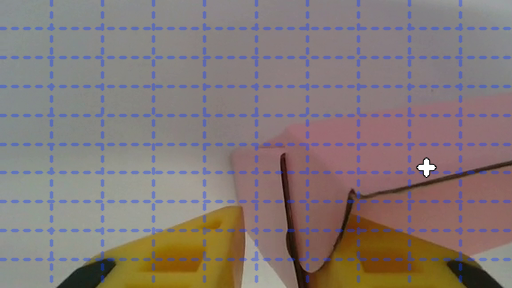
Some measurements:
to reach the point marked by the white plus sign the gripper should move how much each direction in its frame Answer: 2.9 cm to the right; 2.6 cm up; 0.9 cm back
